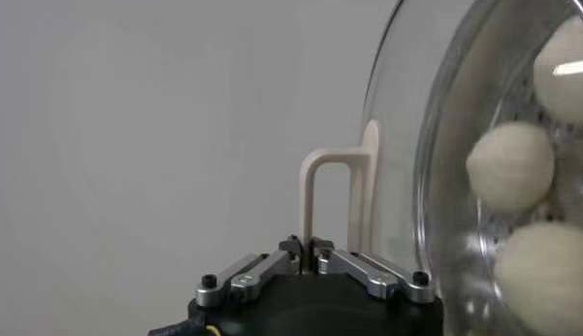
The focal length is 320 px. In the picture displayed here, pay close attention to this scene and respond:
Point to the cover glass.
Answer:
[402, 134]

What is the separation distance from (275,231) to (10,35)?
58.4 centimetres

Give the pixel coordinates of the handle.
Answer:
[307, 196]

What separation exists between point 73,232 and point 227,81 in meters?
0.406

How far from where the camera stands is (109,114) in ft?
1.865

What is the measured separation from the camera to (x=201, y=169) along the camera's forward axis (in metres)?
0.576

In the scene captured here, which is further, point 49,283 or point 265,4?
point 49,283

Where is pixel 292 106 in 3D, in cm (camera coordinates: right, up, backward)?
(0.1, 10.8, -56.2)

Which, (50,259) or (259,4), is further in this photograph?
(50,259)

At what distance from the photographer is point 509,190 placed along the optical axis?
0.921 feet

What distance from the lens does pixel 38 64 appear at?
55.9 cm

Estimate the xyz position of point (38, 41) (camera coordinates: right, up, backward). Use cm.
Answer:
(-44.9, 22.4, -55.5)

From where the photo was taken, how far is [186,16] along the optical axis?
0.551 metres

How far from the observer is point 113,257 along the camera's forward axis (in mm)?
594

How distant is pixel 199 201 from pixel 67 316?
1.148 feet

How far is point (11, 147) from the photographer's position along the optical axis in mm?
571

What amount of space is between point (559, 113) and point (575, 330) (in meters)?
0.150

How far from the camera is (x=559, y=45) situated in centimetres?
22.6
